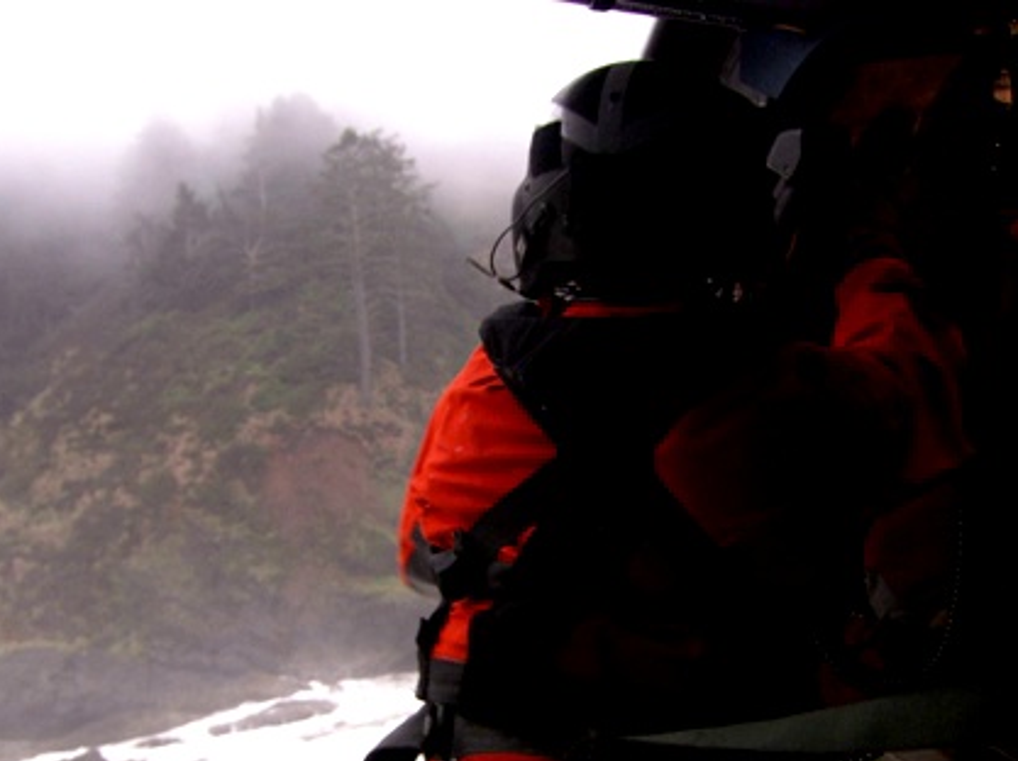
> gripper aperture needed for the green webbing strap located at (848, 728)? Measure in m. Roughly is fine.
Roughly 0.04m.
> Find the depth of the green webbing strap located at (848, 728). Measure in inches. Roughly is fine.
Roughly 55in.
